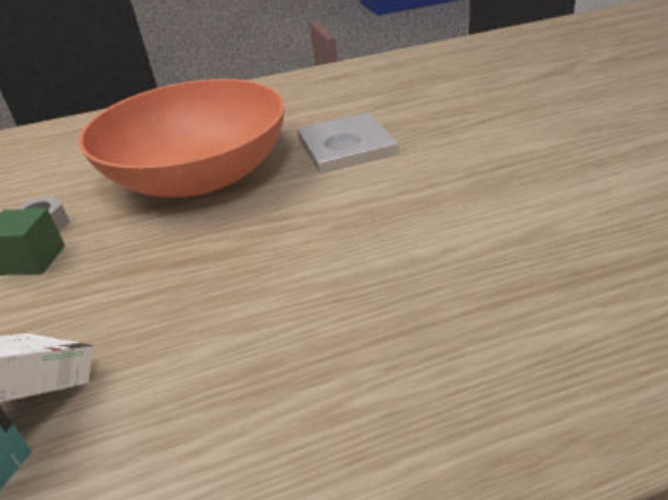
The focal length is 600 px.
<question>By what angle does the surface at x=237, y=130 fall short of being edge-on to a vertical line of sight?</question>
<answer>51°.</answer>
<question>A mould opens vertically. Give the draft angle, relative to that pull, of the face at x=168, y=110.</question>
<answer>29°.</answer>
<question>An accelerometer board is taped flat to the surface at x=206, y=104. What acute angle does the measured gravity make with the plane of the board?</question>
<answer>30°.</answer>
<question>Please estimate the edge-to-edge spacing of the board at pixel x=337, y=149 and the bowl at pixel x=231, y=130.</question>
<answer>26 millimetres.</answer>
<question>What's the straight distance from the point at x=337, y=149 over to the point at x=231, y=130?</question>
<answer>102 millimetres.</answer>
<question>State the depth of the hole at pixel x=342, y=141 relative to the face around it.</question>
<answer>7 millimetres.</answer>
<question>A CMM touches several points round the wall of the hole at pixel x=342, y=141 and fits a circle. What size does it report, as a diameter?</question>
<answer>31 millimetres.</answer>
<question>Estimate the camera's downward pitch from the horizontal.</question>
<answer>37°.</answer>
